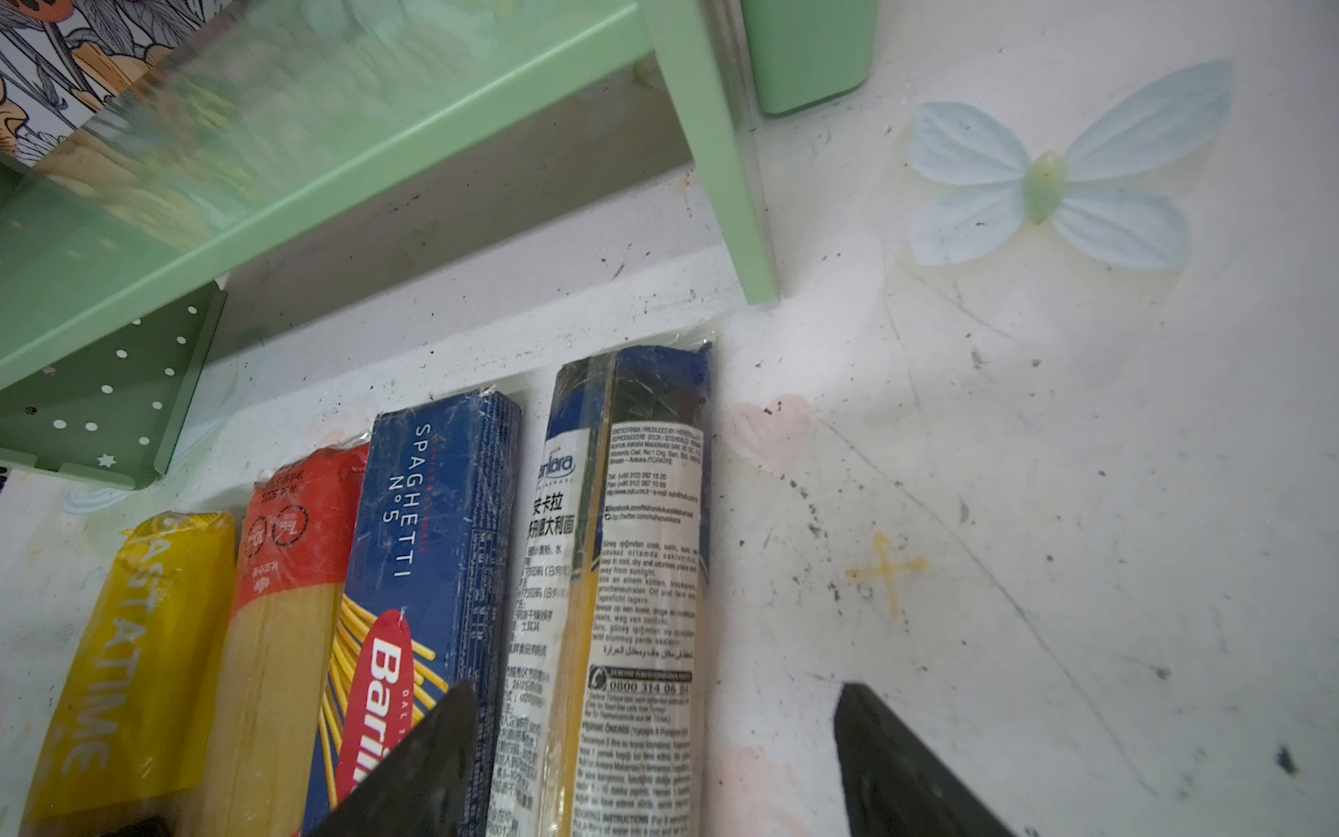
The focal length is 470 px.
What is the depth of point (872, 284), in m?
0.194
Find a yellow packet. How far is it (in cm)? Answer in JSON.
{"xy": [123, 748], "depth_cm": 22.7}
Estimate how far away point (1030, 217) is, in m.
0.178
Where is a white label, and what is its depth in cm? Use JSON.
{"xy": [634, 789], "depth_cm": 14.1}
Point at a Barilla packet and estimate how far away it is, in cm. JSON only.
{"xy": [425, 588], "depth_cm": 19.8}
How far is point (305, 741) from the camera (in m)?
0.207
